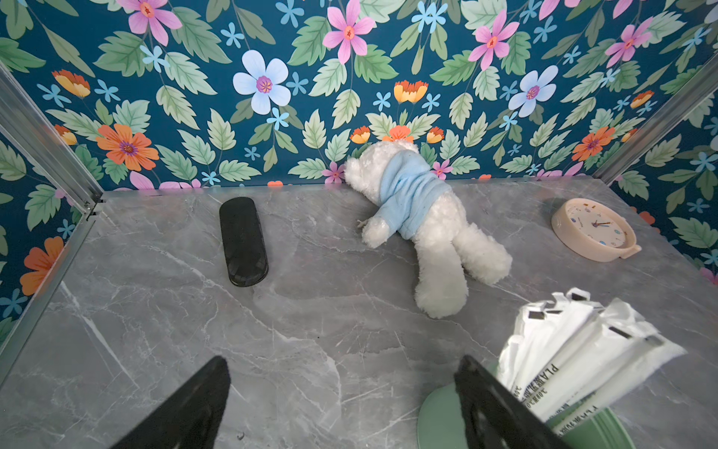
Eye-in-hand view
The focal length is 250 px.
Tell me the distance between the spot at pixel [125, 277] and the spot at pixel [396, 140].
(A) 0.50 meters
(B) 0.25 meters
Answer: A
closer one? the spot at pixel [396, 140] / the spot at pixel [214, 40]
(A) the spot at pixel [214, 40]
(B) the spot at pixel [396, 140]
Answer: A
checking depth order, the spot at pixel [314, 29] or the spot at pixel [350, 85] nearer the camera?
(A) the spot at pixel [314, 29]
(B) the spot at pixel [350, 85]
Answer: A
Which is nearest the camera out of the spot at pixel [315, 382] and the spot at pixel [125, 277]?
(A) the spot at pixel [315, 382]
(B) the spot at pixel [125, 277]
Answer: A
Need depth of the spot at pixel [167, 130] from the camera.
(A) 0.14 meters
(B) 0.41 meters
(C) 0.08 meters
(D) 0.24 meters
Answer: B
